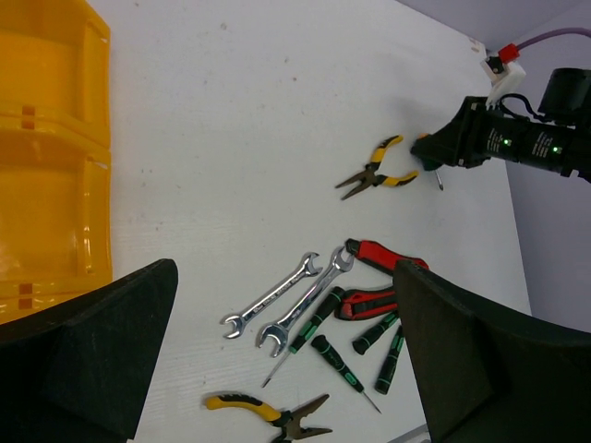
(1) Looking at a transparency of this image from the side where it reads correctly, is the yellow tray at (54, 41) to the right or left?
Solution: left
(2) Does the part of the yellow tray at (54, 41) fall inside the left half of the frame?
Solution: yes
